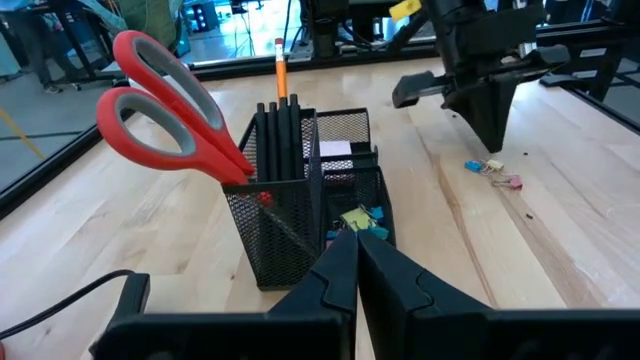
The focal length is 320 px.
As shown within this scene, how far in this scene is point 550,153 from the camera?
1.165 ft

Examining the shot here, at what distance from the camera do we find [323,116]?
0.391m

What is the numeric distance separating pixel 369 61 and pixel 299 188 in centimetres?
56.2

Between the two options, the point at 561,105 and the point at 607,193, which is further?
the point at 561,105

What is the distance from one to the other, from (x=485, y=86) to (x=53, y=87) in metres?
4.631

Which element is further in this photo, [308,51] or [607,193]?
[308,51]

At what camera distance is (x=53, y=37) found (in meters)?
3.332

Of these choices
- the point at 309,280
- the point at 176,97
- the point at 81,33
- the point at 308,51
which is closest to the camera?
the point at 309,280

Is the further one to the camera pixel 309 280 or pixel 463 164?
pixel 463 164

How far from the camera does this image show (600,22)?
639 millimetres

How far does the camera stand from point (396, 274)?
0.072 metres

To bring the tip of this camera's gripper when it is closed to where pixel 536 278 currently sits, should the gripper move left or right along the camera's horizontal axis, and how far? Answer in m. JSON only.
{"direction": "right", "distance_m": 0.146}

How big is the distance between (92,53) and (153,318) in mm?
4524

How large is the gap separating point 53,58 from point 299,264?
4457mm

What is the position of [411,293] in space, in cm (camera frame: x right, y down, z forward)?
(1.8, 2.2, 6.4)

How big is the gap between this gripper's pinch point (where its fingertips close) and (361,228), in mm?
175

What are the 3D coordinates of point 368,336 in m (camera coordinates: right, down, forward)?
(0.031, 0.102, 0.216)

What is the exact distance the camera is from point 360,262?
0.292 ft

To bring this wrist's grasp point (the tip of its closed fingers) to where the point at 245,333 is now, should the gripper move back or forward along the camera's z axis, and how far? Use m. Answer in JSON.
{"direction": "back", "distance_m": 0.074}

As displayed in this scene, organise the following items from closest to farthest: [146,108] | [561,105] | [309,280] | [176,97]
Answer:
1. [309,280]
2. [146,108]
3. [176,97]
4. [561,105]

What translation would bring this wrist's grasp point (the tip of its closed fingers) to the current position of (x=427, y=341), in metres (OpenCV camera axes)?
(0.006, 0.006, -0.059)

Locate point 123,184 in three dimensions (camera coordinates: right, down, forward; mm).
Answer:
(-254, 1, 409)

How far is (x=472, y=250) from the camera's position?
26.2 cm

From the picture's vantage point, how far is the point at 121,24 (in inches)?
18.45

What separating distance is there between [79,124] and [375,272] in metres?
3.363

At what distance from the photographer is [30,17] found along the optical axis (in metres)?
3.128

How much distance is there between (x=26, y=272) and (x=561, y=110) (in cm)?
63.8
